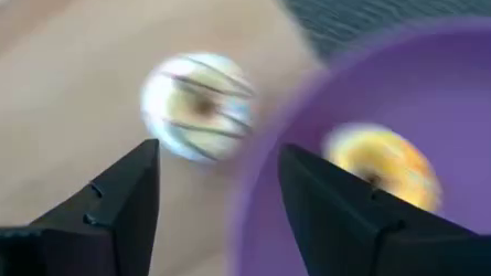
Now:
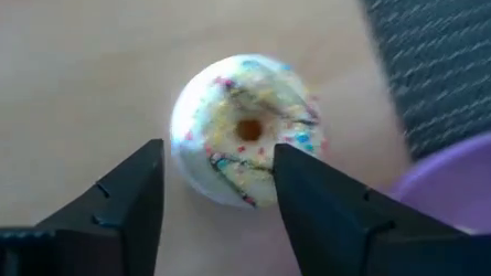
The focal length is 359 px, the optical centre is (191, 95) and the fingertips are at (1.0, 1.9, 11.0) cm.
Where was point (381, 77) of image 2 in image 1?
[290, 22]
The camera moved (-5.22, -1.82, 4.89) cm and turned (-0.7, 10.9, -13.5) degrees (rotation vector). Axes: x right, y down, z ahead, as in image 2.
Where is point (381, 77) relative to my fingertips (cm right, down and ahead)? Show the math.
Match in image 1: (290, 22)
Lens distortion: small
With the camera's turn undone = (290, 22) rotated by (0.7, -10.9, 13.5) degrees = (234, 37)
Disparity in x = 234 - 381 = -147 px
Pixels from centre = 234 - 191 = 43 px
Depth = (focal length · move right - pixels from centre · move ahead) / disparity = (359 · (-5.22) - 43 · 4.89) / (-147) = (-1873.98 - 210.27) / (-147) = -2084.25 / (-147) = 14.2 cm
Right of the camera = (x - centre x) · depth / focal length = (381 - 191) · 14.2 / 359 = 7.5 cm
Down from the camera = (y - centre y) · depth / focal length = (77 - 95) · 14.2 / 359 = -0.7 cm
Offset = (right, down, depth) - fingertips = (7.5, -0.7, 14.2) - (1.0, 1.9, 11.0) = (6.5, -2.6, 3.2) cm
Between the fingers? no
